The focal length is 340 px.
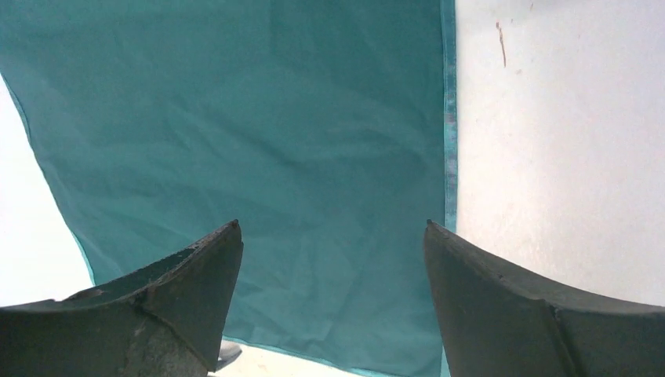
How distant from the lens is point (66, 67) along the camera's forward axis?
33.2cm

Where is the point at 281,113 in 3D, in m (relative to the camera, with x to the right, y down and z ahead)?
(-0.043, -0.059, 0.267)

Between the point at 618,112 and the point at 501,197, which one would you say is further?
the point at 501,197

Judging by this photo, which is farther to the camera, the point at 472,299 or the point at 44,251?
the point at 44,251

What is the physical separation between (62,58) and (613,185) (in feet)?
1.559

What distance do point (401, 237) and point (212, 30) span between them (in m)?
0.220

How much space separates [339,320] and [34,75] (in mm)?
405

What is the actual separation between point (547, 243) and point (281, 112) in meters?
0.217

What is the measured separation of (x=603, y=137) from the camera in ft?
0.655

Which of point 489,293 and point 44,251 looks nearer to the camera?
point 489,293

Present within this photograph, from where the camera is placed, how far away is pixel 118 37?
0.970ft

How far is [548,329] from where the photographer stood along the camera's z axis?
6.2 cm

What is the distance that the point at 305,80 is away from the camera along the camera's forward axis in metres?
0.250

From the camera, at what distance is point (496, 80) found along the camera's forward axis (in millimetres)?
208

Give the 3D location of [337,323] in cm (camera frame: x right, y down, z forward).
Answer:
(0.2, 13.3, 33.3)

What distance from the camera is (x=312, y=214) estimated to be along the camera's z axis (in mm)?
293

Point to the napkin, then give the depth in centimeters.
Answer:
(275, 133), 27.6 centimeters

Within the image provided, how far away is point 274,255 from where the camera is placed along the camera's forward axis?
328mm
